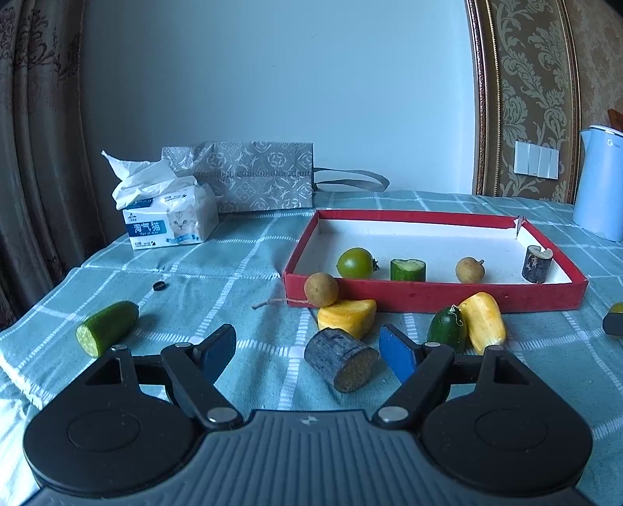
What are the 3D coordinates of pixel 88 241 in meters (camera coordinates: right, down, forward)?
(-0.756, -0.061, 0.794)

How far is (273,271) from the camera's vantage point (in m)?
0.316

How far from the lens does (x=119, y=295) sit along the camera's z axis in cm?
28.7

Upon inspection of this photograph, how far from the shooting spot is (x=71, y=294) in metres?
0.292

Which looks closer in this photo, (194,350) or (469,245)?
(194,350)

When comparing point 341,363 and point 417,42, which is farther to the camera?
point 417,42

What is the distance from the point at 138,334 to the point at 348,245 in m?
0.265

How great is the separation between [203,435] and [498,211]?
0.601 metres

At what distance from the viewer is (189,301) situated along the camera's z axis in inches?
10.89

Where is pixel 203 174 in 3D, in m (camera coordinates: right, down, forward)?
(-0.186, -0.150, 0.477)

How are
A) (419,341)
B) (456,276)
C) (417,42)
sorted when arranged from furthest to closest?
(417,42) → (456,276) → (419,341)

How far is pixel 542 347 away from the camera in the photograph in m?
0.178

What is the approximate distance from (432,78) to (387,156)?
0.266 m

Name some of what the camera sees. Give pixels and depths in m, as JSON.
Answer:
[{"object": "grey paper bag", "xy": [253, 175], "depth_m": 0.496}, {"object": "longan", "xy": [321, 289], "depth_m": 0.216}, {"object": "dark sugarcane stub", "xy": [537, 265], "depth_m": 0.248}, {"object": "tissue pack", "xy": [169, 217], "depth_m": 0.380}, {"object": "tray", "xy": [428, 297], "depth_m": 0.226}, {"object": "green fruit", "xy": [447, 329], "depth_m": 0.179}]

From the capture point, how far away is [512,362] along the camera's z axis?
7.6 centimetres

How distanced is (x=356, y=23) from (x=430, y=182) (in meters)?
0.495

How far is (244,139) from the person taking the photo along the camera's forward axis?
0.754m

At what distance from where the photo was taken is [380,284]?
0.228 meters
